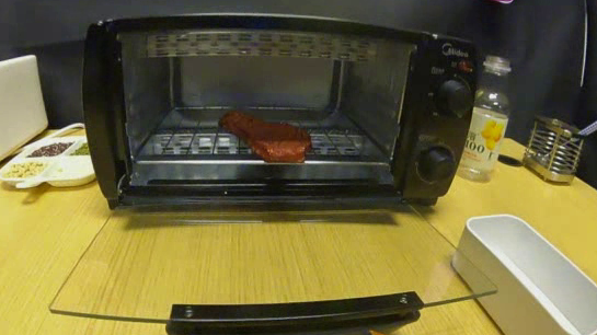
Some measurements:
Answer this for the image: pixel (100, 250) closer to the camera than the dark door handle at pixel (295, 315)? no
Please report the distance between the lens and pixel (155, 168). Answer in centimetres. It's roughly 30.7 centimetres from the lens.
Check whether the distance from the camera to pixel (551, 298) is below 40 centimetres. yes
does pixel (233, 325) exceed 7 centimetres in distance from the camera yes
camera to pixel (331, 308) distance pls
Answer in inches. Close to 6.6 inches.
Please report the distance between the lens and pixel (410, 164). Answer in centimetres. It's roughly 31.4 centimetres from the lens.
